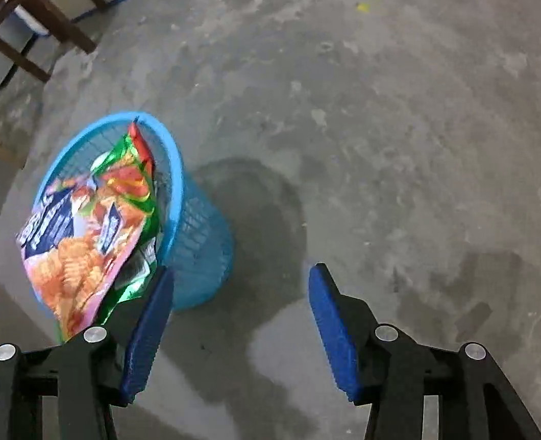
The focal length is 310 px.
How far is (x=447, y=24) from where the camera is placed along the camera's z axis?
46.8 centimetres

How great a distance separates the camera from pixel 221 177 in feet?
1.685

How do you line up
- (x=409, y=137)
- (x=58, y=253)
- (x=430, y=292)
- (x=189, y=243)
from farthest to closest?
(x=409, y=137) → (x=430, y=292) → (x=189, y=243) → (x=58, y=253)

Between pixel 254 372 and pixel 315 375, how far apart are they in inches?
3.52

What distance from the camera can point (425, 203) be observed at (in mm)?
411

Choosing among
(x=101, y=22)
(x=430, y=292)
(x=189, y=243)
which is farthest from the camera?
(x=101, y=22)

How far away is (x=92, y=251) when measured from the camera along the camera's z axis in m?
0.241

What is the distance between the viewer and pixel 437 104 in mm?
439

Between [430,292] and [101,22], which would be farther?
[101,22]

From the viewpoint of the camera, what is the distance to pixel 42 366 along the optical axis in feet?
0.208

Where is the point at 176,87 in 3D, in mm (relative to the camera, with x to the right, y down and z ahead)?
(-197, -283, 610)

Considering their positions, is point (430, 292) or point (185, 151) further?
point (185, 151)

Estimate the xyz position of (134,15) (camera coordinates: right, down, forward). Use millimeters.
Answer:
(-429, -659, 792)

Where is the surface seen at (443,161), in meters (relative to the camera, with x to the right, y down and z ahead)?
(0.261, -0.083, 0.415)

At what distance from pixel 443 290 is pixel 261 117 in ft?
1.313

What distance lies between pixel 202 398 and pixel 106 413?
0.450m

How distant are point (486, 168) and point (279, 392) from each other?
44.7cm

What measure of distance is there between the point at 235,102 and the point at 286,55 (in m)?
0.140

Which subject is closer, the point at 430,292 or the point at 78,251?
the point at 78,251

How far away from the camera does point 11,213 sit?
703 mm

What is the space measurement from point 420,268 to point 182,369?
38.8 cm

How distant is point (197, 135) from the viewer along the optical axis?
55.1cm

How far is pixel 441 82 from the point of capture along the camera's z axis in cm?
44.4
